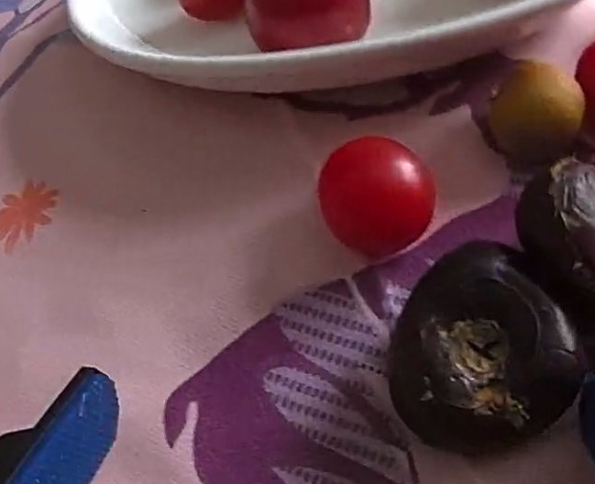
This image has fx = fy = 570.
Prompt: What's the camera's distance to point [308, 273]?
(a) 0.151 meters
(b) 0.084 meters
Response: a

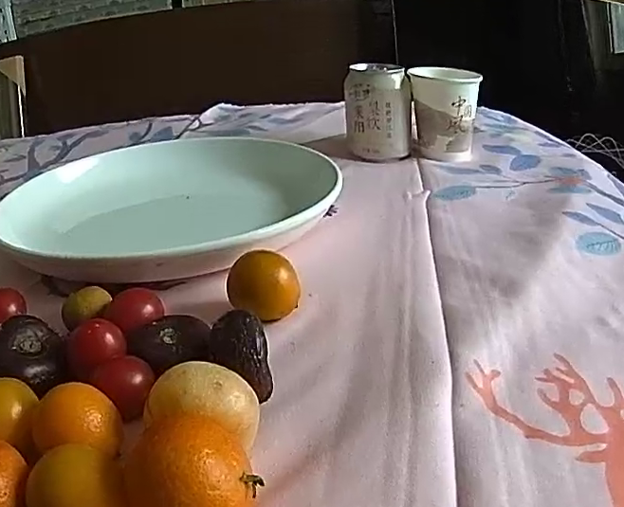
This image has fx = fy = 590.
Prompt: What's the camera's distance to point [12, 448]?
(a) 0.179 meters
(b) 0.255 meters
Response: a

